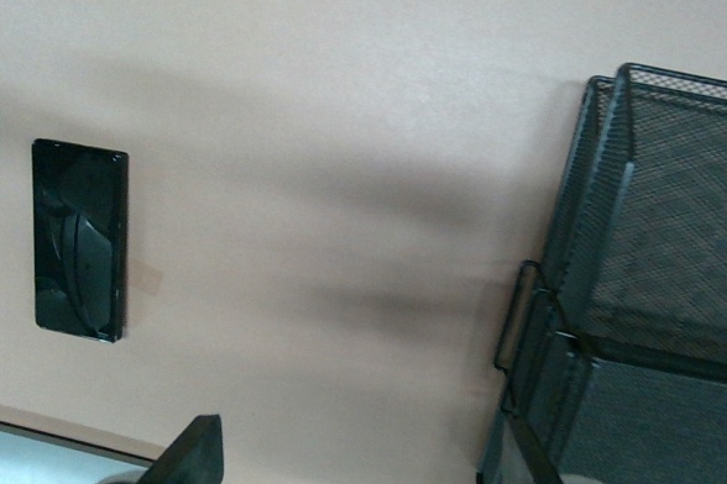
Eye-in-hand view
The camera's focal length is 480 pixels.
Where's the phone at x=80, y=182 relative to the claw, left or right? left
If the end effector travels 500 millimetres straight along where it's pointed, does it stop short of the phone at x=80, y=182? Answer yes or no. No
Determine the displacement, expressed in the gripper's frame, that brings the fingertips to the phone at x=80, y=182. 232 millimetres to the left, 92 millimetres up, 216 millimetres forward
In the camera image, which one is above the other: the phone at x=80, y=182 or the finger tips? The phone at x=80, y=182
